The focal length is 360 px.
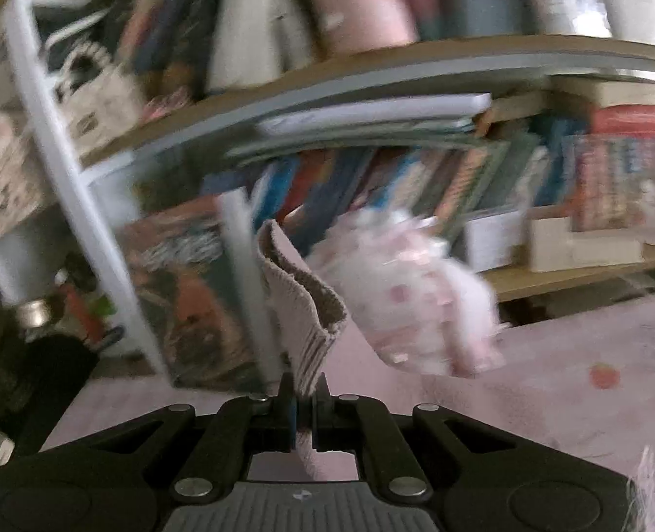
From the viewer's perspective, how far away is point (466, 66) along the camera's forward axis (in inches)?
15.12

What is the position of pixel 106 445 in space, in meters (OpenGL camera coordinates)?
(-0.047, -0.038, -0.061)

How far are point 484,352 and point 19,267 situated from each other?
0.872 metres

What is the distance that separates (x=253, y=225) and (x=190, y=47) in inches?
9.55

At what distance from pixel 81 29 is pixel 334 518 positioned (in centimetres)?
50.8

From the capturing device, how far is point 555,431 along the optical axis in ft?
0.853

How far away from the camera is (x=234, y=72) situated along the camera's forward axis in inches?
11.14

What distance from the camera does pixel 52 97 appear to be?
316 mm

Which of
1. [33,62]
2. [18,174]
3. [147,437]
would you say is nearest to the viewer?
[147,437]

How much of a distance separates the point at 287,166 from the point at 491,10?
29.9 centimetres

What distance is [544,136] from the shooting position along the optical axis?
396 millimetres

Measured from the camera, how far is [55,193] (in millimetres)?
407

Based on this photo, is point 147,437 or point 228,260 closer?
point 147,437

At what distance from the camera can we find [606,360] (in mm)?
305

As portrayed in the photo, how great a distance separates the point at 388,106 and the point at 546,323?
1.020 ft

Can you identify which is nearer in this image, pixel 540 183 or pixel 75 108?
pixel 75 108

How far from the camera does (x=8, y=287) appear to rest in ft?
1.800

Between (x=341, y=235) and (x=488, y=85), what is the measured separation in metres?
0.329

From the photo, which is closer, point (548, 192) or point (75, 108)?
point (75, 108)

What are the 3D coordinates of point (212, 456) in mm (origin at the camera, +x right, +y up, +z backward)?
(-22, -37, -61)

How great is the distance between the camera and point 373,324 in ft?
1.084

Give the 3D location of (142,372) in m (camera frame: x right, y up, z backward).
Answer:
(-0.292, -0.166, -0.505)

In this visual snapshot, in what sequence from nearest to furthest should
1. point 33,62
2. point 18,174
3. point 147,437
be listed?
point 147,437, point 33,62, point 18,174
